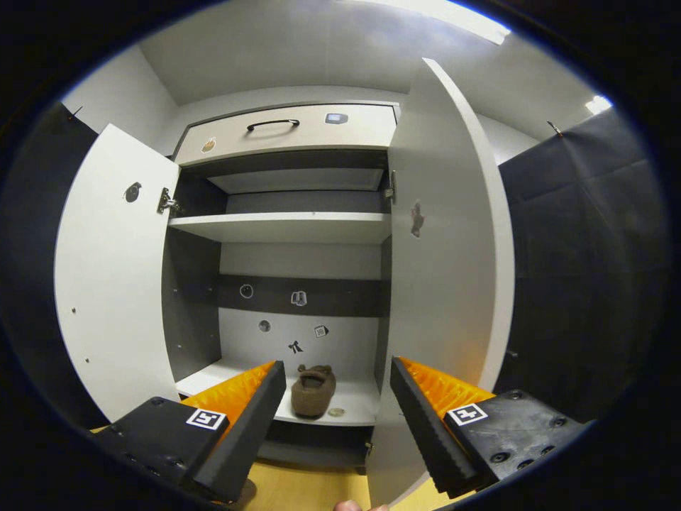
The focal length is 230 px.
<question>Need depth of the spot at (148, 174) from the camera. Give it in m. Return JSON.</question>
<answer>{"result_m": 0.301}</answer>
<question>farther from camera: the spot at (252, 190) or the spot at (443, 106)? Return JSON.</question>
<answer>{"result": "spot at (252, 190)"}</answer>
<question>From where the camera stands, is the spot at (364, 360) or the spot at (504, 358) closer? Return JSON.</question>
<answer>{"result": "spot at (364, 360)"}</answer>
